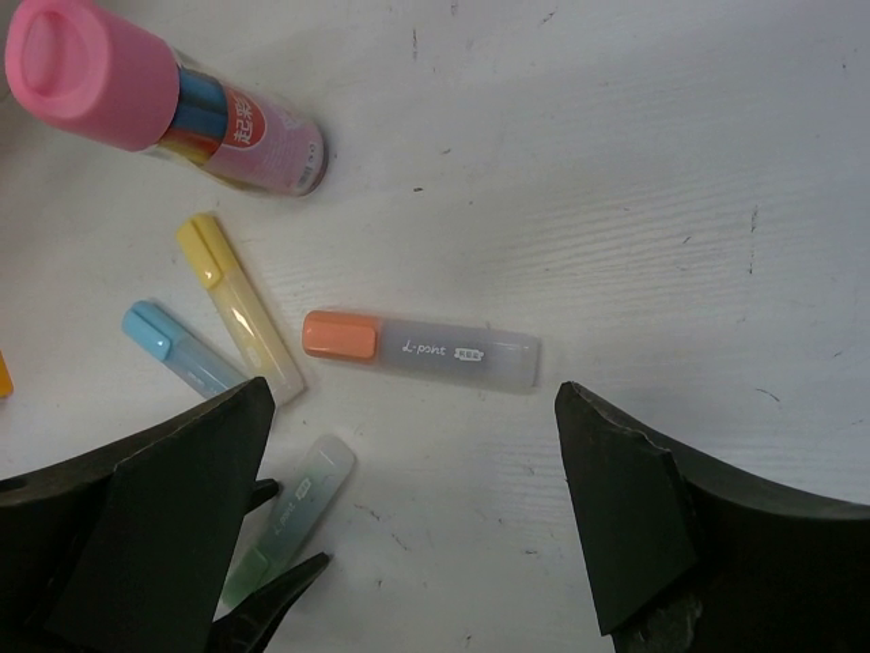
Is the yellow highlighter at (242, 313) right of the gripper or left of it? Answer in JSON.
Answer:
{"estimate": "left"}
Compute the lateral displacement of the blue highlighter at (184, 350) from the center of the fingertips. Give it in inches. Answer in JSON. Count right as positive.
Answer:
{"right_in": -5}
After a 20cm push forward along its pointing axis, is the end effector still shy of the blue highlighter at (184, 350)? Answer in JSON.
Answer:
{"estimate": false}
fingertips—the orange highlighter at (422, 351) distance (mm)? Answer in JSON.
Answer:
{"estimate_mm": 90}
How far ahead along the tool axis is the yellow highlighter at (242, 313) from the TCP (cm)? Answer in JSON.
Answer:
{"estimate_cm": 11}
